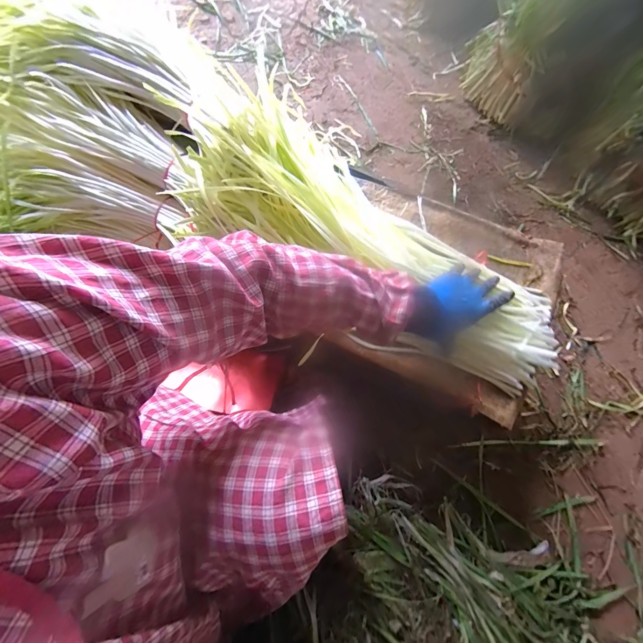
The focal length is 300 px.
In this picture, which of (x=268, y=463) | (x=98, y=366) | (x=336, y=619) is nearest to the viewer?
(x=98, y=366)

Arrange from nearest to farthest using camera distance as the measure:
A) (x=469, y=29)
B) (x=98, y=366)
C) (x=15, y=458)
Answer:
(x=15, y=458)
(x=98, y=366)
(x=469, y=29)

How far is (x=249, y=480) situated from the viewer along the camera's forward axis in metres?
0.268

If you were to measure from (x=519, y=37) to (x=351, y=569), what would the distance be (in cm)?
134.7

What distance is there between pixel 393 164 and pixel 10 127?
0.904 m

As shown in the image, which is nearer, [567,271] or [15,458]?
[15,458]

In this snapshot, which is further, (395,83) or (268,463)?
(395,83)

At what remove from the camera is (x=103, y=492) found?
18.7 centimetres

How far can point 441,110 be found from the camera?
103.3cm

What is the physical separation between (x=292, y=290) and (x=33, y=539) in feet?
0.797

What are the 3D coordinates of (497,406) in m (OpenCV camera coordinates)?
(0.271, 0.131, 0.469)

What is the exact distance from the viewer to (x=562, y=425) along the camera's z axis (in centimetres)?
73.9

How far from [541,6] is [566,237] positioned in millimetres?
588

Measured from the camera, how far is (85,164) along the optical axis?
1.714 feet

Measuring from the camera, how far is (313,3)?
1.194 meters

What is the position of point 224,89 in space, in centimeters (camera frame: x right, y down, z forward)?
(-24.3, -58.1, 76.3)

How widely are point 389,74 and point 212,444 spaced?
1313 millimetres

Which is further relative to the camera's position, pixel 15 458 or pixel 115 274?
pixel 115 274

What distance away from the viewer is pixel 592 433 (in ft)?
2.425

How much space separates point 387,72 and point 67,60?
100.0 cm

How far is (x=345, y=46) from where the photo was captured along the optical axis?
44.63 inches

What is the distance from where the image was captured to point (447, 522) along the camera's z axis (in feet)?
2.033

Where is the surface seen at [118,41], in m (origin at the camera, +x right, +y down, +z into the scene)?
(-0.311, -0.429, 0.466)
